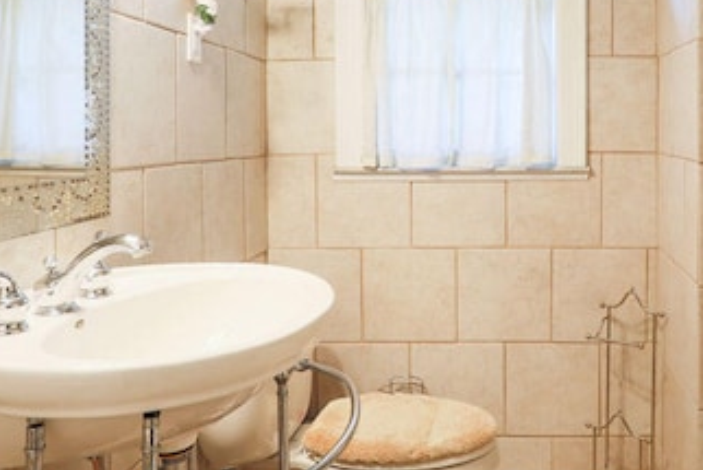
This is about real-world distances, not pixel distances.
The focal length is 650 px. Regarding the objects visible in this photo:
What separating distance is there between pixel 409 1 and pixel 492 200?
2.29 feet

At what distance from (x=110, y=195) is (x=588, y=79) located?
1399mm

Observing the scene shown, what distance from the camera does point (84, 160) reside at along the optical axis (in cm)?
130

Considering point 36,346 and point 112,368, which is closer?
point 112,368

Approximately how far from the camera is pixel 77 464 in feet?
4.48

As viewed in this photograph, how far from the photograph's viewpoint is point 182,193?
5.39ft

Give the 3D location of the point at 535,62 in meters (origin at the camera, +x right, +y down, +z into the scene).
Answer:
(0.59, -0.55, 1.97)

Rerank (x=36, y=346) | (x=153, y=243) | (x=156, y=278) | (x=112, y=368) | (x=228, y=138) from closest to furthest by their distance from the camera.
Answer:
(x=112, y=368) < (x=36, y=346) < (x=156, y=278) < (x=153, y=243) < (x=228, y=138)

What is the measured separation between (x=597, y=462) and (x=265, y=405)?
3.66 ft

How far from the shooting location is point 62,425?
0.91 metres

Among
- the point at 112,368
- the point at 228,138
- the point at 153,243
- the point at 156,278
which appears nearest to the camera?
the point at 112,368

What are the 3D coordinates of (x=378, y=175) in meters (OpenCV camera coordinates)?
(0.10, -0.20, 2.14)

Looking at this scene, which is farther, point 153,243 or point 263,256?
point 263,256

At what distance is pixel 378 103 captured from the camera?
6.90 ft

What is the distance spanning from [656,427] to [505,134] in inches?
41.5

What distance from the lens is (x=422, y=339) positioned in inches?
85.6

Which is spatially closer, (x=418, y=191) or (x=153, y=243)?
(x=153, y=243)

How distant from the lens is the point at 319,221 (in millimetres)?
2205

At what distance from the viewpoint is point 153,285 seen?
49.1 inches

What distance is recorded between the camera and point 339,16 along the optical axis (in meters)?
2.10

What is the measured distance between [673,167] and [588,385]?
776 millimetres

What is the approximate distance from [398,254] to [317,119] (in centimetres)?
52

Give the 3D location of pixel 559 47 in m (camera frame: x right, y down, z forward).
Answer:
(0.67, -0.60, 1.95)
